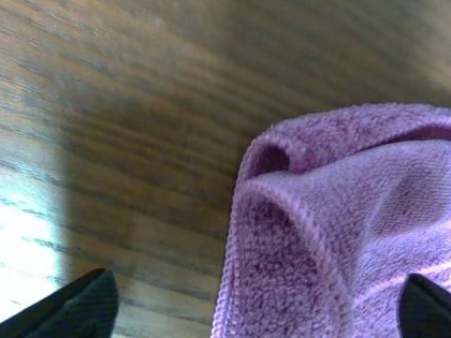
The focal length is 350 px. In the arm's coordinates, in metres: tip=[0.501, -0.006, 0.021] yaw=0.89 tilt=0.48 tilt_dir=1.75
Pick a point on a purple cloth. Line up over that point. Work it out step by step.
Purple cloth: at (389, 191)
Spot straight below the gripper: (234, 265)
Offset right in the image: about 0.045 m
Offset up in the image: about 0.025 m
Image right, in the arm's axes = (cos(yaw), sin(yaw)) = (cos(0.89), sin(0.89)) = (0.629, 0.777)
Image up, in the arm's axes = (-sin(yaw), cos(yaw)) = (-0.777, 0.629)
Move = offset right * image right + offset up * image up = 0.045 * (0.629, 0.777) + 0.025 * (-0.777, 0.629) = (0.009, 0.051) m
Goal = tip + move = (0.501, -0.006) + (0.009, 0.051) = (0.510, 0.045) m
Distance to move = sqrt(0.009^2 + 0.051^2) = 0.052 m
Lined up before moving (within 0.02 m)? 0.052 >= 0.02, so no
